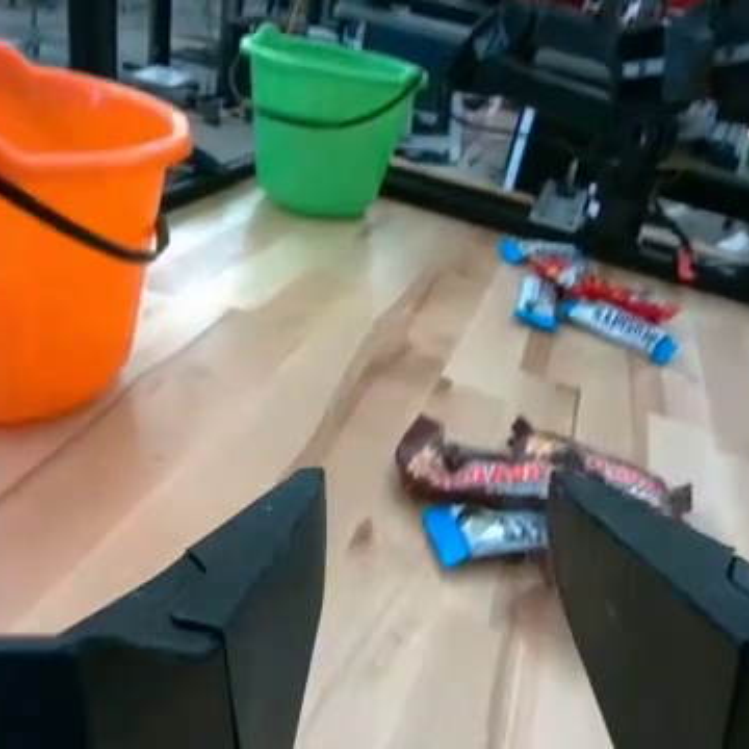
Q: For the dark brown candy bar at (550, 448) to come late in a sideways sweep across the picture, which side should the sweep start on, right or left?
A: left
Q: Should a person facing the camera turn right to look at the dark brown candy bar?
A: no
